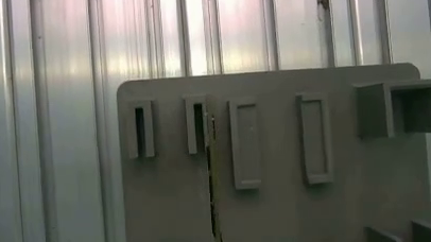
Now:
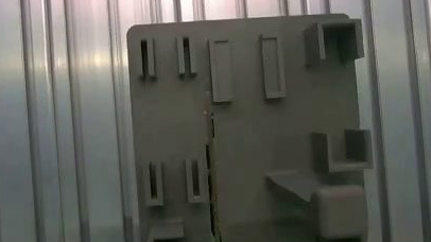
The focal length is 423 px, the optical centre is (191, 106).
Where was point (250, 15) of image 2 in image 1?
[283, 65]
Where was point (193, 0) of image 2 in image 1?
[207, 45]
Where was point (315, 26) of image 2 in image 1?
[380, 88]
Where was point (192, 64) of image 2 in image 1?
[206, 137]
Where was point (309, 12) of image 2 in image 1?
[363, 58]
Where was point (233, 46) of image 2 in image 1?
[261, 109]
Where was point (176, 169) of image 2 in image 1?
out of view
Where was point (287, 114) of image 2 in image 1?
[334, 201]
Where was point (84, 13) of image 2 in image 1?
[59, 62]
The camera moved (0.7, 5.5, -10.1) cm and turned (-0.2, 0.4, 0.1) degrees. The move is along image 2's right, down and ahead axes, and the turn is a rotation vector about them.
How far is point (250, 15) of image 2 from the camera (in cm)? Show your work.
Match in image 1: (283, 65)
Lens distortion: small
With the camera's turn undone = (283, 65) rotated by (0.2, -0.4, -0.1) degrees = (280, 63)
Parallax in y = 63 - 15 = 48 px
Pixels from centre = 63 - 106 = -43 px
Depth = (focal length · move down - pixels from centre · move ahead) / parallax = (423 · 5.5 - (-43) · (-10.1)) / 48 = (2326.5 - 434.3) / 48 = 1892.2 / 48 = 39.4 cm
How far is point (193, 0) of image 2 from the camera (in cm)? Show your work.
Match in image 1: (207, 45)
Lens distortion: small
With the camera's turn undone = (207, 45) rotated by (0.2, -0.4, -0.1) degrees = (204, 43)
Parallax in y = 43 - 0 = 43 px
Pixels from centre = 43 - 106 = -63 px
Depth = (focal length · move down - pixels from centre · move ahead) / parallax = (423 · 5.5 - (-63) · (-10.1)) / 43 = (2326.5 - 636.3) / 43 = 1690.2 / 43 = 39.3 cm
